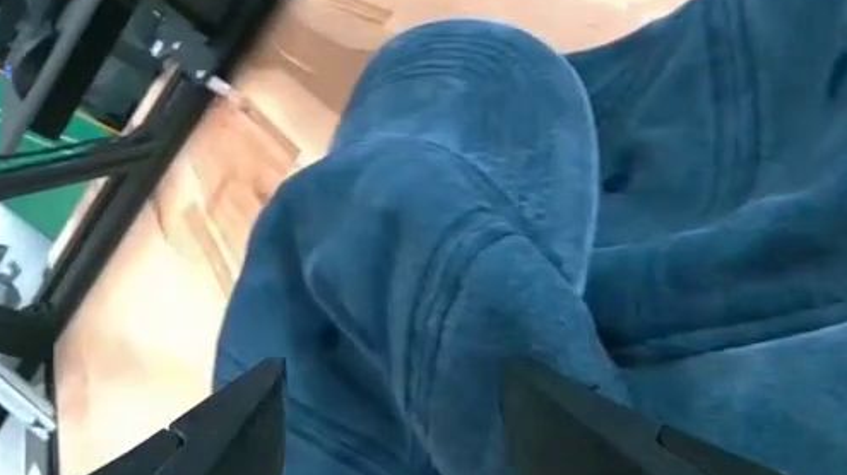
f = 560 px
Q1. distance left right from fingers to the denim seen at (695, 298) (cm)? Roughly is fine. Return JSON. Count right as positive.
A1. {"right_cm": 7}

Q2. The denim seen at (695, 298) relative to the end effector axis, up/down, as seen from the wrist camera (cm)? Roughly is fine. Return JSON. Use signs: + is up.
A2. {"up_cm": 1}

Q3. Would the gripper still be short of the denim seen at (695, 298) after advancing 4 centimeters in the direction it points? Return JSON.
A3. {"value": false}

